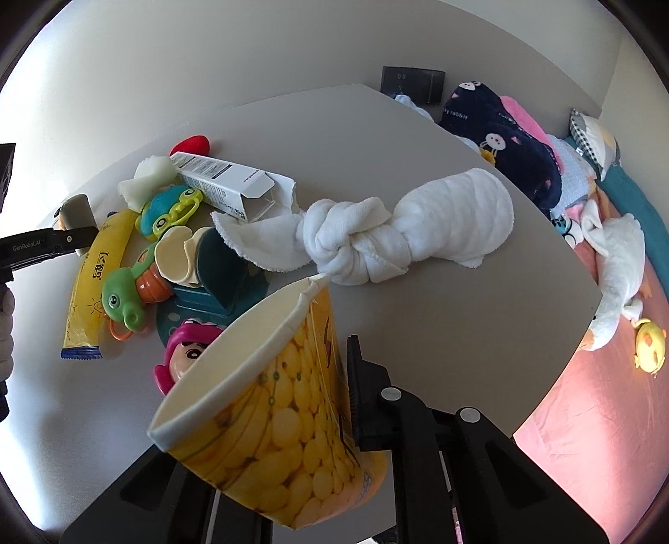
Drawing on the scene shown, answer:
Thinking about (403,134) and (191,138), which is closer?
(191,138)

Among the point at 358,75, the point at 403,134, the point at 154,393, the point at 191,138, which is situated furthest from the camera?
the point at 358,75

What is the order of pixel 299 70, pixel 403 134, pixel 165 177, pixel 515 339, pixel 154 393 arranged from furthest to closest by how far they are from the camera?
pixel 299 70 > pixel 403 134 > pixel 165 177 > pixel 515 339 > pixel 154 393

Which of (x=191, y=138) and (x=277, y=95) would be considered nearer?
(x=191, y=138)

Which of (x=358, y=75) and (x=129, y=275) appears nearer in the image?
(x=129, y=275)

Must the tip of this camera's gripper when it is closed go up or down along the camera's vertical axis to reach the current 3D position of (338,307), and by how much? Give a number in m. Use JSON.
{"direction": "up", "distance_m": 0.021}

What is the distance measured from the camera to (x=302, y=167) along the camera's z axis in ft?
0.722

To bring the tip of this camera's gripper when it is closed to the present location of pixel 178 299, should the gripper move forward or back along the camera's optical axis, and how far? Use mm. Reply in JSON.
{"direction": "forward", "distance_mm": 19}

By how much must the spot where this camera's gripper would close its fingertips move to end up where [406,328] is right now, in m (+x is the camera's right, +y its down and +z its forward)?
(0.041, -0.009, 0.016)

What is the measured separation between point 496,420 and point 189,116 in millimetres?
492

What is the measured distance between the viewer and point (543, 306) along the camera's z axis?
0.151m

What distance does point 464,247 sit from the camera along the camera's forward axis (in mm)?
150

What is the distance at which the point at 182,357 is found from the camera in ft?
0.320

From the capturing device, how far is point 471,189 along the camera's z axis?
0.475 ft

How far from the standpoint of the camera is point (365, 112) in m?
0.291

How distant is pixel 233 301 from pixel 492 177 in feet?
0.647

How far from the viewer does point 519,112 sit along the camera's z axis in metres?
0.354

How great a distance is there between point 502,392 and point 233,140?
348mm

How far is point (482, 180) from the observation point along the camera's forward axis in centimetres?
14.7

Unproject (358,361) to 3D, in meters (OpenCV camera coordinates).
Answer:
(0.010, 0.032, 0.097)

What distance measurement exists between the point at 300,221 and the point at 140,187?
0.144 meters

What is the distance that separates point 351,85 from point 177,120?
299 mm

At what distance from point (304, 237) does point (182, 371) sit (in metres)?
0.090

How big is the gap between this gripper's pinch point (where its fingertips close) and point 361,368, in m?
0.036

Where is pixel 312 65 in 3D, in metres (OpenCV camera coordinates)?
(-0.035, -0.352, 0.307)

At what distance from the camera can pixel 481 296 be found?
0.156 metres

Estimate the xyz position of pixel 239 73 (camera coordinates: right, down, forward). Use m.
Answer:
(-0.141, -0.310, 0.269)
